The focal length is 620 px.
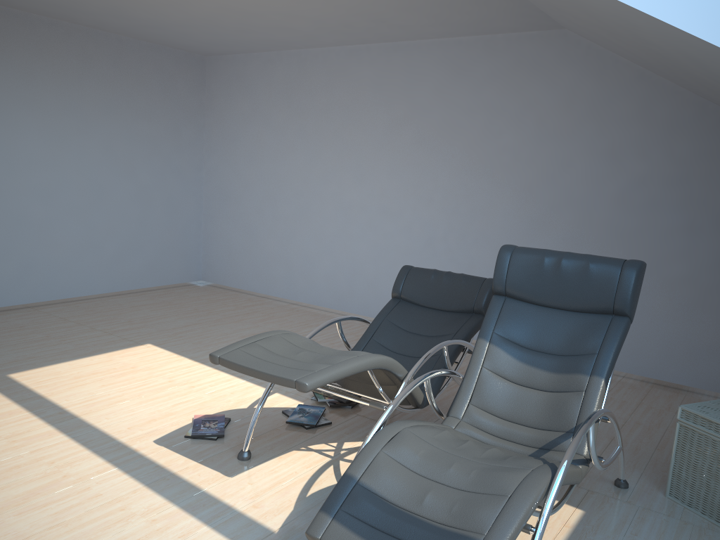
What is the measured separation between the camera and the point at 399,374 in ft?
10.6

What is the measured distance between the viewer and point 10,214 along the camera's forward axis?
245 inches

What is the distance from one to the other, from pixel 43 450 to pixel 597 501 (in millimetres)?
2951

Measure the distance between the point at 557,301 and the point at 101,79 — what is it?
5.71 meters

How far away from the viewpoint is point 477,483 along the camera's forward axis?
7.43 feet

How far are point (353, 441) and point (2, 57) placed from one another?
5.06m

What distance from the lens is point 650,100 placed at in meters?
5.07

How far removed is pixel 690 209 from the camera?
498cm

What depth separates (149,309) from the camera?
22.2 ft

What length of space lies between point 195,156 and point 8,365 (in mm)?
3999

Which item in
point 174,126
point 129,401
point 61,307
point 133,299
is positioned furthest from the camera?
point 174,126

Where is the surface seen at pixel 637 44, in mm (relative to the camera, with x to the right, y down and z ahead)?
(1633, -1326, 3670)

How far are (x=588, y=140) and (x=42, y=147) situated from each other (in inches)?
209

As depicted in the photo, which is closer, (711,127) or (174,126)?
(711,127)

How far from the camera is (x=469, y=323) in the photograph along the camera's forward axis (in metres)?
4.00

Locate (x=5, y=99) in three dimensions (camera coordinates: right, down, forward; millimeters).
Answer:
(-3424, -1646, 6018)

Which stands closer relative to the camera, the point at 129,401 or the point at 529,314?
the point at 529,314

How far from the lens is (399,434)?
2.55m

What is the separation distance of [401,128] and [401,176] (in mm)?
494

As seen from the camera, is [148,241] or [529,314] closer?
[529,314]

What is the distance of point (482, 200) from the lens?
5978mm

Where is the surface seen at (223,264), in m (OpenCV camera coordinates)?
(-1.78, -0.07, 8.10)

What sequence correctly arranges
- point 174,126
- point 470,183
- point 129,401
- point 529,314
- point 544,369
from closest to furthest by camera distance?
point 544,369
point 529,314
point 129,401
point 470,183
point 174,126
